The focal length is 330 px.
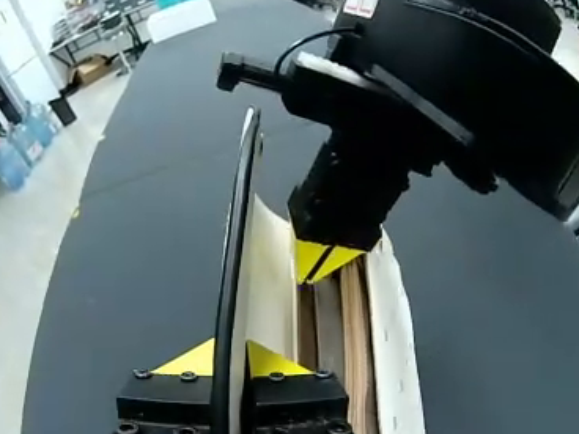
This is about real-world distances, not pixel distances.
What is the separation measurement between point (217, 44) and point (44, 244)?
1748mm

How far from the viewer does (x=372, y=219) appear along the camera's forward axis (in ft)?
0.539

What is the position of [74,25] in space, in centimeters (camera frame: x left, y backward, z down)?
(314.4, -372.3, -303.9)

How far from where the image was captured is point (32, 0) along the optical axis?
3.083 meters

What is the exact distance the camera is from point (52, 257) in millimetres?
1672

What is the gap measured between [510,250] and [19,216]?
300.8 centimetres

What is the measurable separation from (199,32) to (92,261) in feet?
3.862

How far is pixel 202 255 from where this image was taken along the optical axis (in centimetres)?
38.7

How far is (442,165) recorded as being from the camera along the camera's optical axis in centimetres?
41.6

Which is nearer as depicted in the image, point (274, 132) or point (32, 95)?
point (274, 132)

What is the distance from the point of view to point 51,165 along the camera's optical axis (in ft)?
8.249

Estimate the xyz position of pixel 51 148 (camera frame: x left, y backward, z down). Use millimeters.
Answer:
(2474, -2808, -758)

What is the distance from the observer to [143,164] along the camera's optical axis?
558 mm

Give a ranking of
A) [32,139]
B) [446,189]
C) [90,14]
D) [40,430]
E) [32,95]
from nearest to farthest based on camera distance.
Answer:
[40,430] → [446,189] → [32,139] → [32,95] → [90,14]

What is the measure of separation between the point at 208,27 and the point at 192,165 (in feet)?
3.418

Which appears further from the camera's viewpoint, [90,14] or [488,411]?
[90,14]

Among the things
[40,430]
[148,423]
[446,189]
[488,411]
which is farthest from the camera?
[446,189]

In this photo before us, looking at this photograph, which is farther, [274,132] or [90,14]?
[90,14]

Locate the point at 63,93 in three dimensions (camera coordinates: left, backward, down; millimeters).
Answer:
(3266, -3877, -1905)

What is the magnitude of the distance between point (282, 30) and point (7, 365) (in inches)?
79.45

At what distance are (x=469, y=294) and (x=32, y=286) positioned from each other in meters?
2.120

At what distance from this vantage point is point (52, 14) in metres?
3.552

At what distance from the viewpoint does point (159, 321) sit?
0.332m
